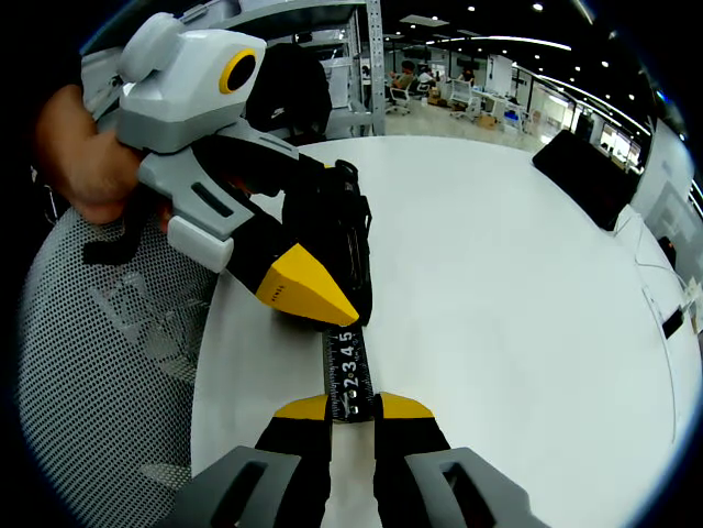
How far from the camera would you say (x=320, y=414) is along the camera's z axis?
0.082 meters

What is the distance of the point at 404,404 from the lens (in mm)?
90

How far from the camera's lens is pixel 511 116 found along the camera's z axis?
2530 millimetres

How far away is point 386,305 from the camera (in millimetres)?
170

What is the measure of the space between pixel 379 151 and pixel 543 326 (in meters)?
0.346

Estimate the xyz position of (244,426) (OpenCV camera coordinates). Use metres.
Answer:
(-0.072, 0.097, 0.118)

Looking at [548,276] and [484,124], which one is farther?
[484,124]

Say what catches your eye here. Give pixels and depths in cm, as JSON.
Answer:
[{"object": "blade", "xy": [348, 369], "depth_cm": 12.0}]

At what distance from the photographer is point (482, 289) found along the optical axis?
0.564 feet

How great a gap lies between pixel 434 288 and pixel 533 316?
0.094 meters

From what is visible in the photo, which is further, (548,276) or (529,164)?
(529,164)

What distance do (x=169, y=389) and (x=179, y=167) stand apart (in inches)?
6.43

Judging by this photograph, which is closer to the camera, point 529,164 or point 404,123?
point 529,164

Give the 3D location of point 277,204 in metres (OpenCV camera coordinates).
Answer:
(-0.098, -0.095, 0.277)

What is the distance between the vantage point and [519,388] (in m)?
0.119

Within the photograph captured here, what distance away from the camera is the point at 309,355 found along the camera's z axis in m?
0.150

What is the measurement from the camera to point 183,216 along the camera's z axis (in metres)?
0.083

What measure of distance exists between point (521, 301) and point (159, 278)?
0.313 metres
